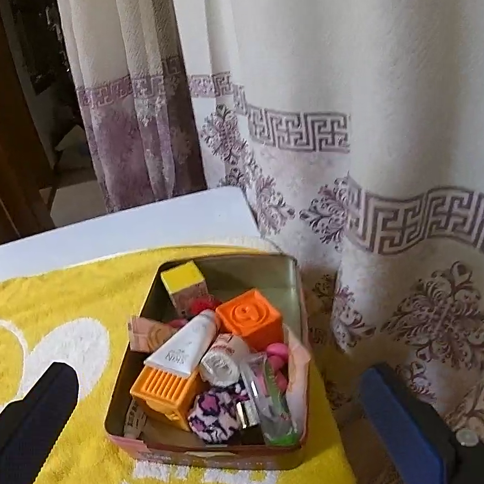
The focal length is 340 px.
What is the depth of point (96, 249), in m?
0.604
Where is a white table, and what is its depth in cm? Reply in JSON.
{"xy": [115, 231], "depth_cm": 64.3}
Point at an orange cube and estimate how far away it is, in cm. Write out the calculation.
Position in the image: (253, 319)
Edges: (228, 333), (278, 310)
Size in the image = √((278 − 228)² + (333 − 310)²) = 55 px
True size ≈ 5.8 cm
Distance = focal length × true size ÷ size in the image = 340 × 5.8 ÷ 55 = 35.9 cm
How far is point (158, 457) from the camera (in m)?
0.272
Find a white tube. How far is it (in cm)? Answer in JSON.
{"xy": [184, 344], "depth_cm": 31.8}
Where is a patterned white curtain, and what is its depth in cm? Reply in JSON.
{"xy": [418, 140], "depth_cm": 17.3}
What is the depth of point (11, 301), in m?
0.521
